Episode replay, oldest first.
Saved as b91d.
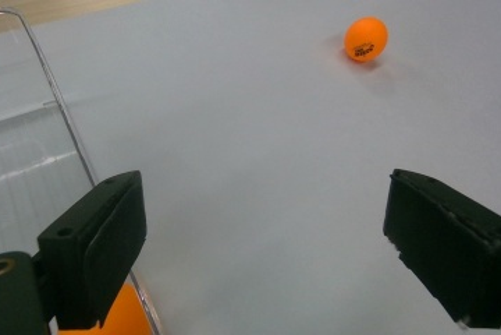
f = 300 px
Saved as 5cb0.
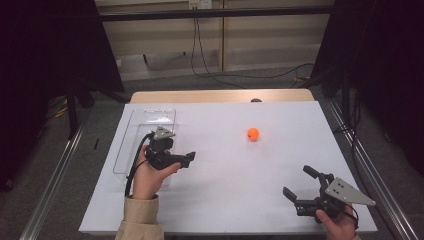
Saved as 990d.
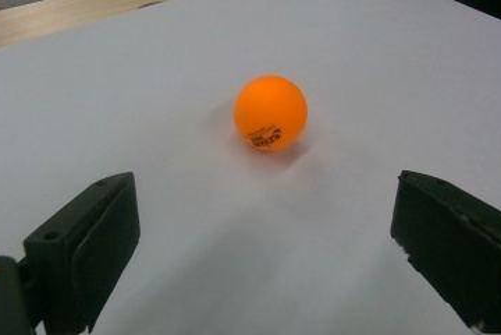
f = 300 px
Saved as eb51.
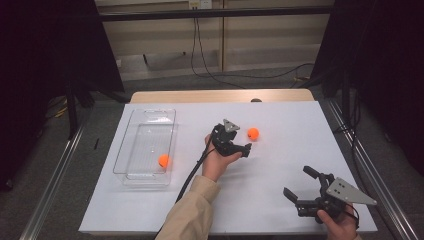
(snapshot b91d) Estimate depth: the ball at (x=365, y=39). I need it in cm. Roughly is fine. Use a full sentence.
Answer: The camera is separated from the ball at (x=365, y=39) by 28 centimetres.
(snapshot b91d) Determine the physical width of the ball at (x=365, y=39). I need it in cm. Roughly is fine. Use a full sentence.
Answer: The width across the ball at (x=365, y=39) works out to 4 centimetres.
